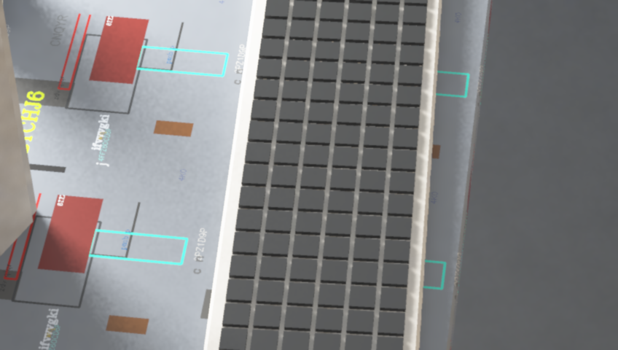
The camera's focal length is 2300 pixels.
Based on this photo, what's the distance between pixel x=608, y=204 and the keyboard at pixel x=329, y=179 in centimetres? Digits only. 102
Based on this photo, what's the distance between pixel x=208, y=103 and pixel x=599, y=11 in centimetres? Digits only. 118
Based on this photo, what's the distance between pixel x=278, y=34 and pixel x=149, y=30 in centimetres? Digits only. 9
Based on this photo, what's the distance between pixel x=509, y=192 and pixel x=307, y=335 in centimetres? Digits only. 110
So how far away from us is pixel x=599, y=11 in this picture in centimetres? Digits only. 265
